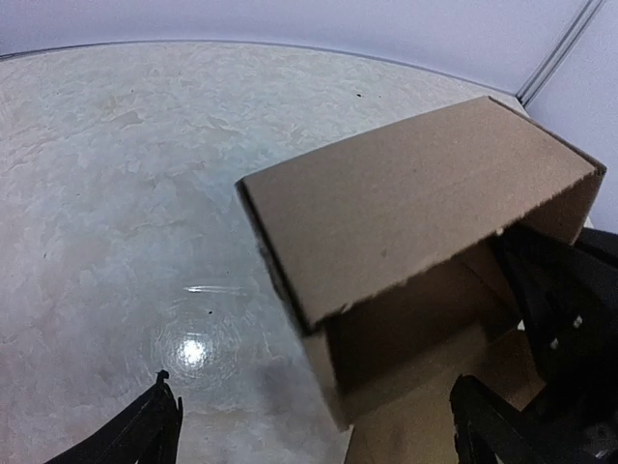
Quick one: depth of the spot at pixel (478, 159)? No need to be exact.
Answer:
4 inches
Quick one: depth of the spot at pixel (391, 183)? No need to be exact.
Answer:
3 inches
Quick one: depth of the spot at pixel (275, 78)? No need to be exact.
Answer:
18 inches
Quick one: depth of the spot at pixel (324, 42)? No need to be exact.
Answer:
21 inches
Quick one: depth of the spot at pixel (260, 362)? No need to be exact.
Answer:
10 inches
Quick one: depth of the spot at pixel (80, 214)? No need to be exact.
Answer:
11 inches
